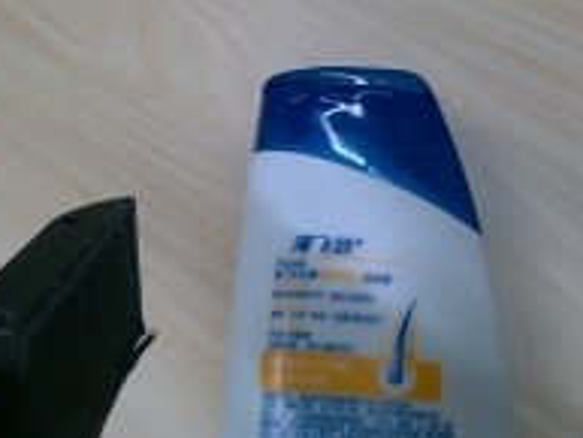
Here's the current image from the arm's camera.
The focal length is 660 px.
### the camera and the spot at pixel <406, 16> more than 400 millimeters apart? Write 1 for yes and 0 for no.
0

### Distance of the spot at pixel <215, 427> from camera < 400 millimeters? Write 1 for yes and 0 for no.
1

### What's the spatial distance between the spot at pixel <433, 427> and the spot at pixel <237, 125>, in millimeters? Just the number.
97

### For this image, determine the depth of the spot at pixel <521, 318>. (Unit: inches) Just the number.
6.2

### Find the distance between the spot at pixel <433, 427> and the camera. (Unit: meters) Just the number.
0.124

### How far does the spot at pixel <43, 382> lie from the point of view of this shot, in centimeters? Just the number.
7.1

